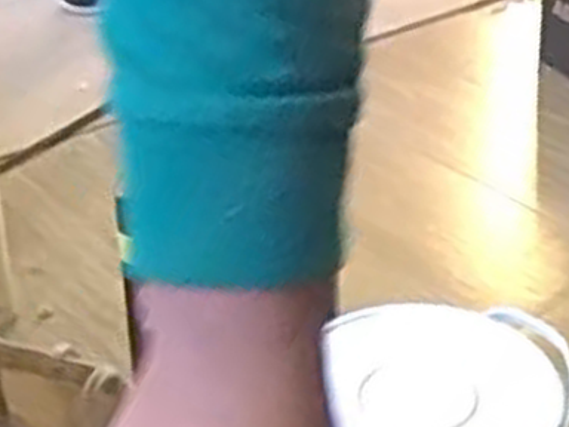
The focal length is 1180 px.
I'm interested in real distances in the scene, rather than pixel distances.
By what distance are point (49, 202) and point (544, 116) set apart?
642mm

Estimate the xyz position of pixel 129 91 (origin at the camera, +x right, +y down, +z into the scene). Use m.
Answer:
(-0.048, -0.038, 0.366)

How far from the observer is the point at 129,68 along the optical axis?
366 mm

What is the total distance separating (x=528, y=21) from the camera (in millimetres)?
2019

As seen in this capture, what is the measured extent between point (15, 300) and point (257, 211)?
89.1 centimetres

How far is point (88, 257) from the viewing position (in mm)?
1372

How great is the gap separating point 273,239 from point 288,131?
0.032 metres

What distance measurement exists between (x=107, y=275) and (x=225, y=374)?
1.018m

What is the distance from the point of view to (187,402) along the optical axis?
354mm

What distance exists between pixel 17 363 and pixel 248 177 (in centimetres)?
56.1

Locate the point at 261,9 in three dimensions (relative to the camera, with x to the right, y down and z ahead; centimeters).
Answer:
(-0.7, -6.0, 34.4)

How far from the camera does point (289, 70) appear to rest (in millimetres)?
349

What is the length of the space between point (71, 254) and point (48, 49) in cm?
53.4

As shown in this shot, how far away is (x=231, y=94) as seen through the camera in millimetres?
346

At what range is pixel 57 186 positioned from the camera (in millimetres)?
1418

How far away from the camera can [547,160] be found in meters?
1.427

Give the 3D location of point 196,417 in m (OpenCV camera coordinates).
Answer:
(-0.026, 0.059, 0.353)

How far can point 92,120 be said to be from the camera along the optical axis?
4.943ft
